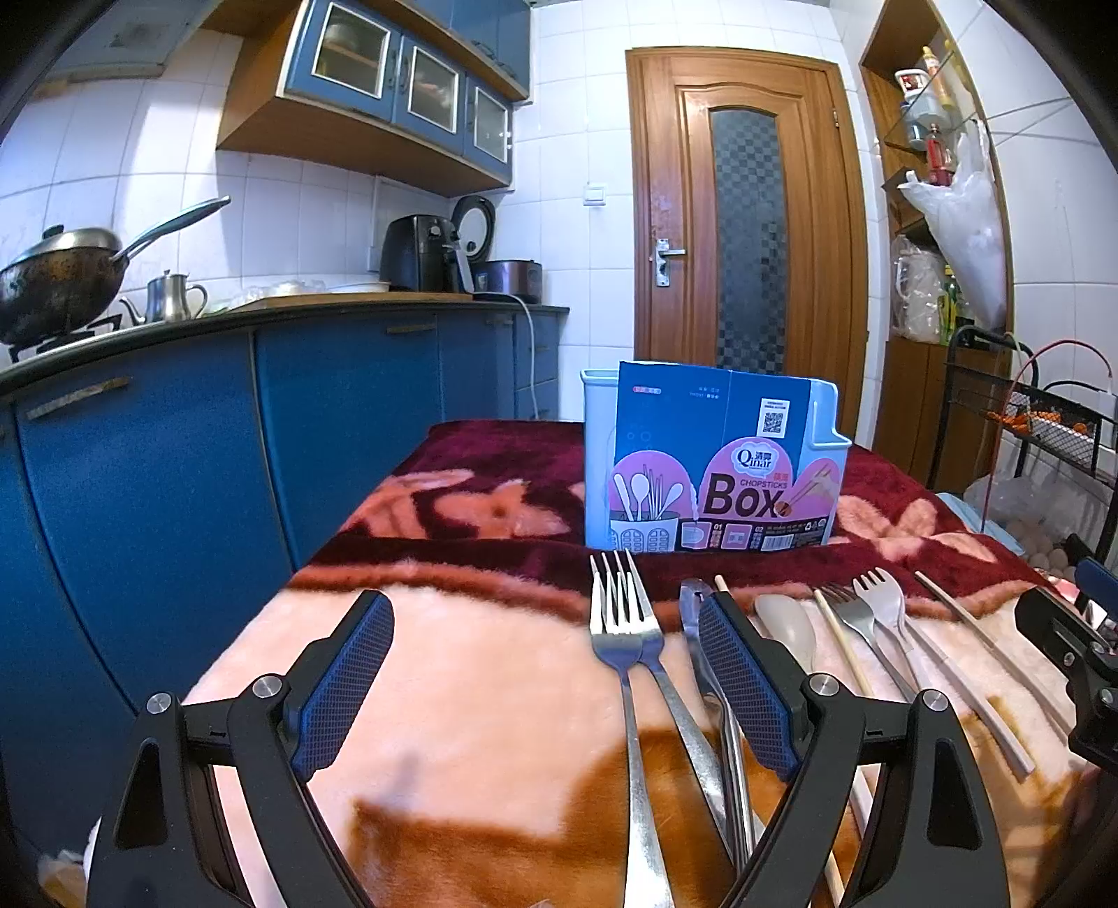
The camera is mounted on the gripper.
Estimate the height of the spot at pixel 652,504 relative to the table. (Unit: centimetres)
3.2 cm
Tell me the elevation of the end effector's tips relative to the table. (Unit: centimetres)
6.2 cm
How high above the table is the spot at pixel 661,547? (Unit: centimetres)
0.0 cm
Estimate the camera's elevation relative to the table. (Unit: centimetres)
14.2 cm
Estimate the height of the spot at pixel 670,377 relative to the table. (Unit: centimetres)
10.9 cm
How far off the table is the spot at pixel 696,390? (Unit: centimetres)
10.2 cm
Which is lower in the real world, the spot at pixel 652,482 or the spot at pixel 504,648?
The spot at pixel 504,648
